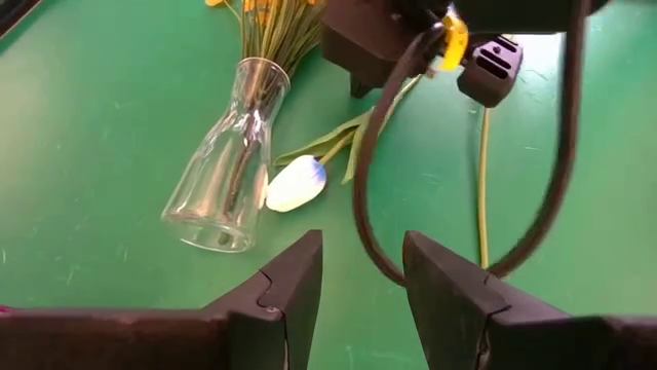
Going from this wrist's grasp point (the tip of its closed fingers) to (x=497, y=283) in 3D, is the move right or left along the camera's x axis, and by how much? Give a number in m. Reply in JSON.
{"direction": "right", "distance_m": 0.025}

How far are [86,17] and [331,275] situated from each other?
391mm

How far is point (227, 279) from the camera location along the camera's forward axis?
0.742 ft

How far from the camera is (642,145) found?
0.923 feet

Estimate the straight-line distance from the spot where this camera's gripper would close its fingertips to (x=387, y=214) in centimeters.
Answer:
14.3

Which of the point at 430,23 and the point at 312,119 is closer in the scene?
the point at 430,23

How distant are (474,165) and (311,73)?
0.17 meters

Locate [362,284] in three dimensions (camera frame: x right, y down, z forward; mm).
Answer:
(21, 64, 225)

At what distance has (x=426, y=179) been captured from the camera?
265 millimetres

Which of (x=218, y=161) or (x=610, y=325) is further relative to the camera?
(x=218, y=161)

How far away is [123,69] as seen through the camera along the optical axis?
324 mm

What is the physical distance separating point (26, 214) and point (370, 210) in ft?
0.85

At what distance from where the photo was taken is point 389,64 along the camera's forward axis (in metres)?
0.17

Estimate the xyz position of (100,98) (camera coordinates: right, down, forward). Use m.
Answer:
(-0.215, -0.084, 0.306)

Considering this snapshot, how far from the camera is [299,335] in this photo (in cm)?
7.1

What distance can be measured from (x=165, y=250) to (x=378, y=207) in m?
0.16

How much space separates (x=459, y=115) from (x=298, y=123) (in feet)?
0.47

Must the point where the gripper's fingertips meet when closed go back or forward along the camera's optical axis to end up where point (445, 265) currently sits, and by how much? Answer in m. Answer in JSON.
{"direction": "back", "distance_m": 0.032}

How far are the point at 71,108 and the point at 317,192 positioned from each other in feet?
0.81

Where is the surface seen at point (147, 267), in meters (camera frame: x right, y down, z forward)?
(-0.128, 0.055, 0.230)

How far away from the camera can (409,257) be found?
96mm

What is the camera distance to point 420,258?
86mm

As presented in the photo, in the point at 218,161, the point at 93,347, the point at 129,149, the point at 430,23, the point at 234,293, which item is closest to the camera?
the point at 93,347

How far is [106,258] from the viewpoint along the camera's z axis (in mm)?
233

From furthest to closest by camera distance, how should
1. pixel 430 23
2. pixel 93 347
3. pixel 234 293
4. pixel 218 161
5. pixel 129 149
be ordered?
pixel 129 149
pixel 218 161
pixel 430 23
pixel 234 293
pixel 93 347

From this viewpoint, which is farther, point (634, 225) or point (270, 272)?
point (634, 225)

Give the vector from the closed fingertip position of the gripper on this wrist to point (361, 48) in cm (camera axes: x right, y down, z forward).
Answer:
(0.6, -9.3, 6.6)
